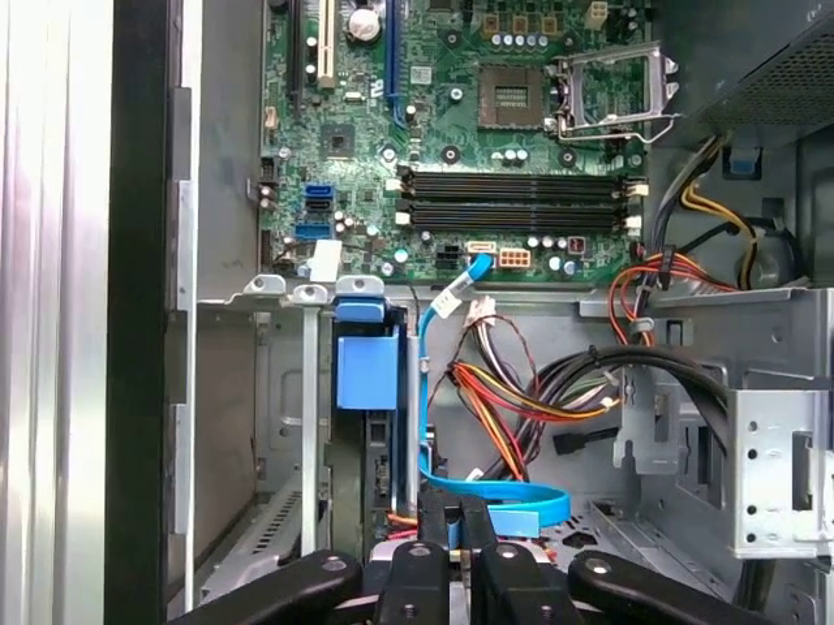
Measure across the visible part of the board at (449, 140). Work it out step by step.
Physical size ≈ 24.0 cm
Opposite edges: (263, 139), (639, 143)
Size in pixels = √((639 - 263)² + (143 - 139)²) = 376 px
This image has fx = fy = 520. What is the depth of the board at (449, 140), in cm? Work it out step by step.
Distance from the camera = focal length × physical size / size in pixels = 520 × 24.0 / 376 = 33.2 cm
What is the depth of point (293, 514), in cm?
27.9
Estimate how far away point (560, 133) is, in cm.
32.5
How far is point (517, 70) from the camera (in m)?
0.327
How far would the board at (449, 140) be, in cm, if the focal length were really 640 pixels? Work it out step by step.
Distance from the camera = focal length × physical size / size in pixels = 640 × 24.0 / 376 = 40.9 cm
